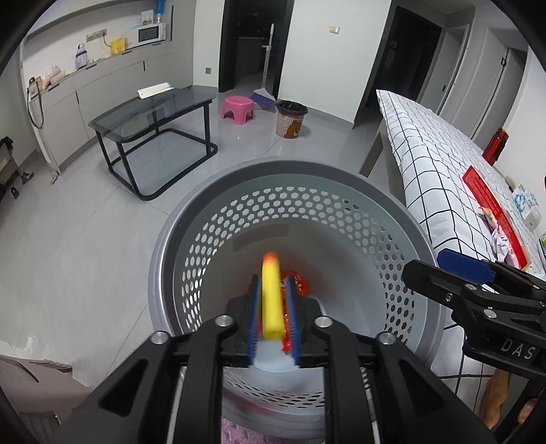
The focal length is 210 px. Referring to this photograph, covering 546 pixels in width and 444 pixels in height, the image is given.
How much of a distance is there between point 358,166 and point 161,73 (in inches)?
93.50

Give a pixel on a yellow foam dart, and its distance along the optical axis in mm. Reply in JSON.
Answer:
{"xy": [272, 301], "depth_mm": 116}

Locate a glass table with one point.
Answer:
(154, 113)

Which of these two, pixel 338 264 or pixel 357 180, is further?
pixel 338 264

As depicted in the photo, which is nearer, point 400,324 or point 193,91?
point 400,324

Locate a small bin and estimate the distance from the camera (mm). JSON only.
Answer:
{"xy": [291, 118], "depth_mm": 1493}

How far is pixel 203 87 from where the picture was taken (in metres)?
2.254

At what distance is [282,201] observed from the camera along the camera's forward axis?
0.881 ft

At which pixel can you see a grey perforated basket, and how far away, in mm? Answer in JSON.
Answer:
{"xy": [177, 246], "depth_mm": 162}

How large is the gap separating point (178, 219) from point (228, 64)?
2.829 metres

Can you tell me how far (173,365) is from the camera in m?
0.061

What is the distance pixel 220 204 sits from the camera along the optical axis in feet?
0.708

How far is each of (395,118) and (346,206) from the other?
398mm

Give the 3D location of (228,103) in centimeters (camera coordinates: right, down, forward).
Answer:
(-41.3, -112.7, 162.4)

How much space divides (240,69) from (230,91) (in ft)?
1.533

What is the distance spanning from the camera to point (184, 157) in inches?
52.27

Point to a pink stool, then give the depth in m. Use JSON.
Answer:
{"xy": [238, 108], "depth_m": 1.611}

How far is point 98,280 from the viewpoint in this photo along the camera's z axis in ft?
2.438

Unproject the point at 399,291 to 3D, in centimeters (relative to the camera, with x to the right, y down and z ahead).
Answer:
(14.7, 7.3, 20.6)

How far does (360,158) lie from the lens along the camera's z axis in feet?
5.393

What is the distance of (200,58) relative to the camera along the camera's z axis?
191.9cm

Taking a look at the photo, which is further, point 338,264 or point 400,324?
point 338,264
